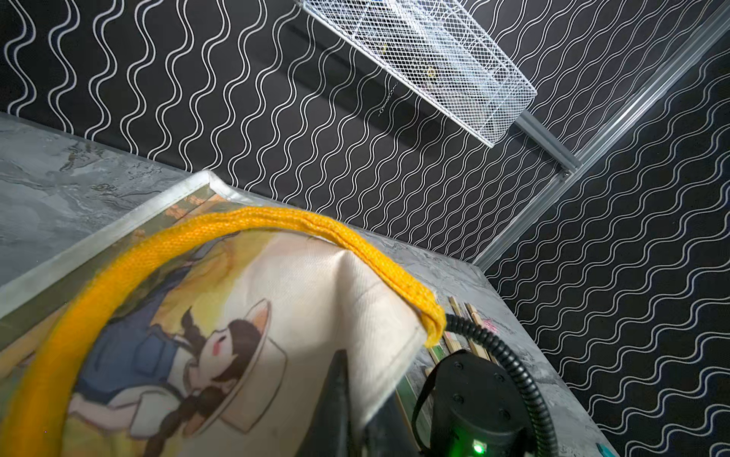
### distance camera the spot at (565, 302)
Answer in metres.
Roughly 0.643 meters

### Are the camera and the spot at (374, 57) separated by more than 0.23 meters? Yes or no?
Yes

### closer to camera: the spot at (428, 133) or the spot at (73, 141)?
The spot at (73, 141)

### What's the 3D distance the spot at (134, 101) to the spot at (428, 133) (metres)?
Roughly 0.522 meters

